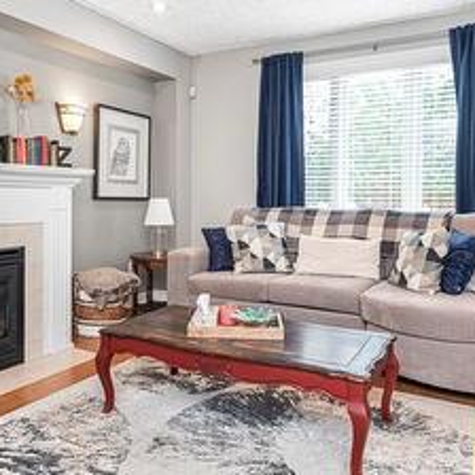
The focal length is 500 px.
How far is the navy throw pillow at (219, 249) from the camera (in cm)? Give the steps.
Opposite edges: (215, 226), (222, 271)
Physical size ~ 35.1 cm
Apparent size = sqrt((222 - 215)**2 + (271 - 226)**2) = 46 px
Depth = focal length * physical size / apparent size = 500 * 35.1 / 46 = 381.5 cm
